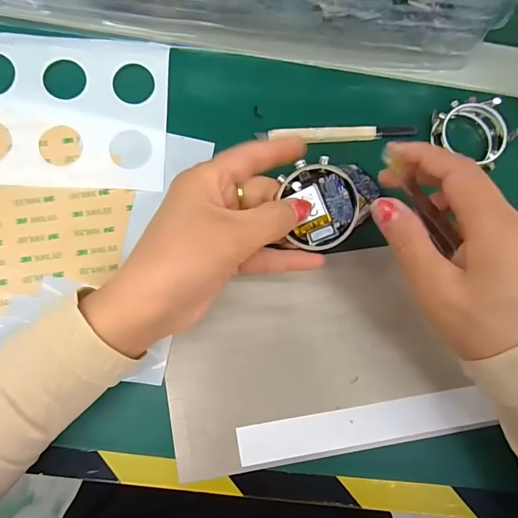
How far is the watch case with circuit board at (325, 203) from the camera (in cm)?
22.9
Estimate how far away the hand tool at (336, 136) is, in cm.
29.1
